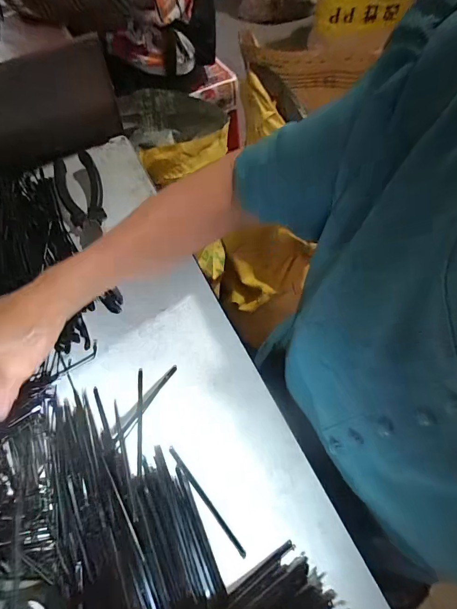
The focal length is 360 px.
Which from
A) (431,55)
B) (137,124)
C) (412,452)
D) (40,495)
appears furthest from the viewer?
(137,124)

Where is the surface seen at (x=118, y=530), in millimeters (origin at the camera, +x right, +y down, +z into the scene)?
(-88, 180, 275)

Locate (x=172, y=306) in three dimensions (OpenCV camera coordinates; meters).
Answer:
(-0.060, 0.002, 0.369)

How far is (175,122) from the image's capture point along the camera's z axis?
760 millimetres

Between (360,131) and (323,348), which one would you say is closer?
(360,131)

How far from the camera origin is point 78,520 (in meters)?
0.277

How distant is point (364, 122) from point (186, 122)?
24.50 inches

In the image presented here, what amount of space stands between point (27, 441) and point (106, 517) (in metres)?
0.101

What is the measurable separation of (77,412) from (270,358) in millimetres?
258

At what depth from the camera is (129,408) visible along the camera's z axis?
0.323m

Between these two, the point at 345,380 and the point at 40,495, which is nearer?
the point at 345,380

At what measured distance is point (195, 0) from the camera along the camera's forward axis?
78.5cm

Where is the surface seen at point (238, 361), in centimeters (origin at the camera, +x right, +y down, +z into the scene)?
(0.9, 5.6, 34.4)

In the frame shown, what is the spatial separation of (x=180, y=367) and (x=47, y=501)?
15.7 cm

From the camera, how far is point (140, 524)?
27.9 cm

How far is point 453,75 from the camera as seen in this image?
18.9cm

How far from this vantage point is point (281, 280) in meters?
0.888

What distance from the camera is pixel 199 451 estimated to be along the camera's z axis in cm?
31.2

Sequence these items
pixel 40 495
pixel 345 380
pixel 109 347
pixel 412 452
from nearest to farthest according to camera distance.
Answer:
pixel 412 452 → pixel 345 380 → pixel 40 495 → pixel 109 347

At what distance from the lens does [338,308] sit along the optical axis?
25.3 centimetres

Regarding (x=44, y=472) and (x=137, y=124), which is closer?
(x=44, y=472)

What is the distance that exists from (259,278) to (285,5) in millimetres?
1845

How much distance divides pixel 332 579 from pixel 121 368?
244 mm
